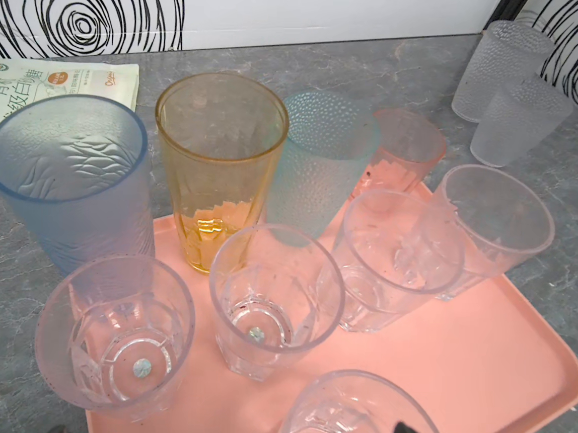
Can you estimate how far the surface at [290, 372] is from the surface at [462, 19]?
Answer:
74.0 cm
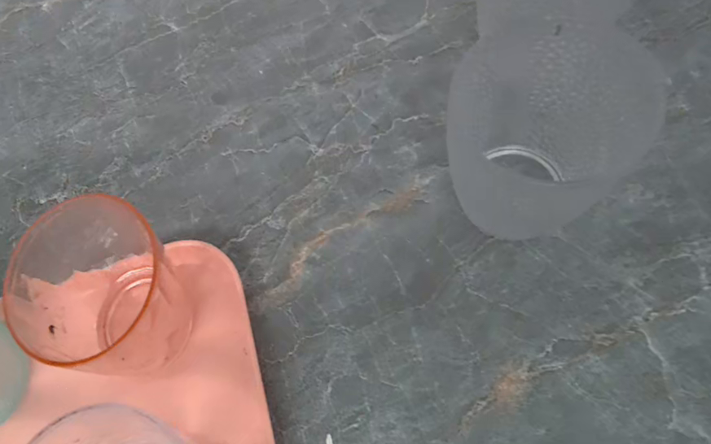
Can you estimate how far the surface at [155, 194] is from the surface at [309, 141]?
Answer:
9.9 cm
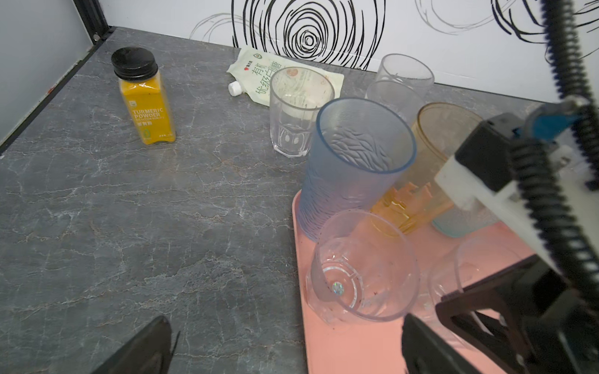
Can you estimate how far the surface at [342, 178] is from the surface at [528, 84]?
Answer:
69.2 cm
